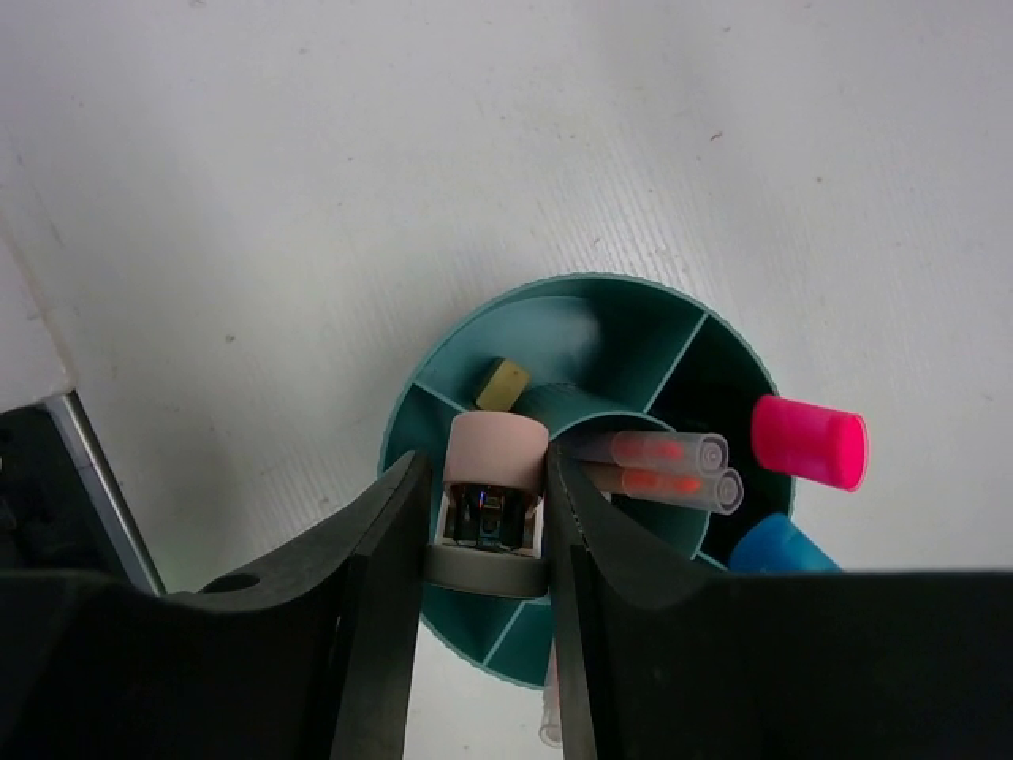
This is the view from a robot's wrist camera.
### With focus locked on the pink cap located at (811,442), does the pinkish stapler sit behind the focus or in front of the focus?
in front of the focus

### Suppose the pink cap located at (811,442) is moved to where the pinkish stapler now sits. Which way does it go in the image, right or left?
left

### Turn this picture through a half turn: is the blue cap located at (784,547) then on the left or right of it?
left

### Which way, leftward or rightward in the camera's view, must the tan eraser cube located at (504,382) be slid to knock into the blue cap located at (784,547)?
rightward

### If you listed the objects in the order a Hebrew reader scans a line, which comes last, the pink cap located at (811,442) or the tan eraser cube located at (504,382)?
the tan eraser cube

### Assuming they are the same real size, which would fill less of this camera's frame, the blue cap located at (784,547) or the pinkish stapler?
the blue cap

